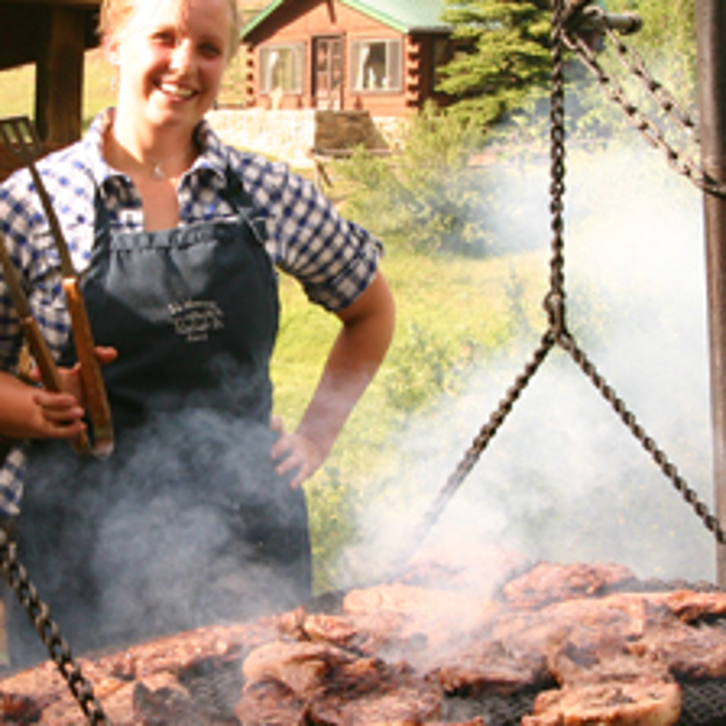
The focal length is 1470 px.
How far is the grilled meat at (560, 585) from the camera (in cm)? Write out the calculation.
Edges: (501, 594), (627, 567)
True size ≈ 26.5 cm
Size in the image = √((627 - 501)² + (594 - 567)²) = 129 px
Depth = focal length × true size / size in the image = 1470 × 26.5 / 129 = 302.0 cm
